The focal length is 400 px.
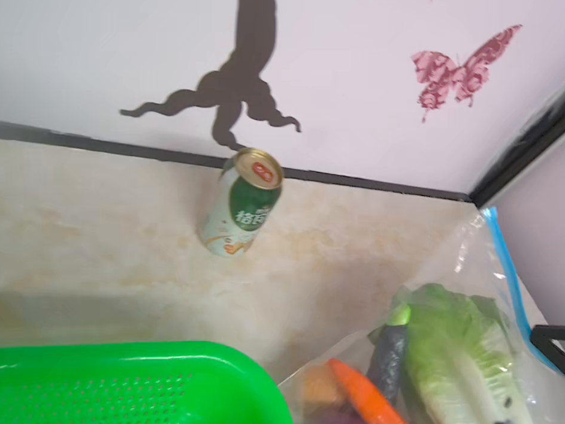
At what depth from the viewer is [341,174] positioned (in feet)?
2.347

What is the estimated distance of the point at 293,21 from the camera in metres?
0.493

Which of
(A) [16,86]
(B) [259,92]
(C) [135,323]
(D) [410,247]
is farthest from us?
(D) [410,247]

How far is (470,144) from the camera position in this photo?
77.0 centimetres

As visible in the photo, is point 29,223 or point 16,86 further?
point 16,86

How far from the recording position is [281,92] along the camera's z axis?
0.561 meters

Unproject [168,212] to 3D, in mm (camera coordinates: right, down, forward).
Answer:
(-132, 0, 475)

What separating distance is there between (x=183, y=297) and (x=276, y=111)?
28.9 cm

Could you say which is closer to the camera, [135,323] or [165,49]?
[135,323]

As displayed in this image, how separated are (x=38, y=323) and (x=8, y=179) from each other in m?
0.152

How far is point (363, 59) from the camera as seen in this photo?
1.841ft

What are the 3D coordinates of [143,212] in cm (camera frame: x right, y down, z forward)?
(-15.6, 0.1, 46.0)

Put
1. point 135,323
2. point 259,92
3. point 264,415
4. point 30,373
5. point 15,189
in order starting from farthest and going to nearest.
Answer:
point 259,92, point 15,189, point 135,323, point 264,415, point 30,373

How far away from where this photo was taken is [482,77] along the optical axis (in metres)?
0.655

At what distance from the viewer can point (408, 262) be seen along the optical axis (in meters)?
0.614

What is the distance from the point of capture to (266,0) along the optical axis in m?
0.464

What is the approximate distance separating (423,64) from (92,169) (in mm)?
476

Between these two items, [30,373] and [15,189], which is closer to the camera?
[30,373]

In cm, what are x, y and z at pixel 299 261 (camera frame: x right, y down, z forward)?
(2.4, 6.0, 51.9)

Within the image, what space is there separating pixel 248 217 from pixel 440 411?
0.778ft

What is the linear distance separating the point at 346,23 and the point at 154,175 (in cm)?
30.0

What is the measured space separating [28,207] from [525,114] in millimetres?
816

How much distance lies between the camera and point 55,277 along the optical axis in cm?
37.6
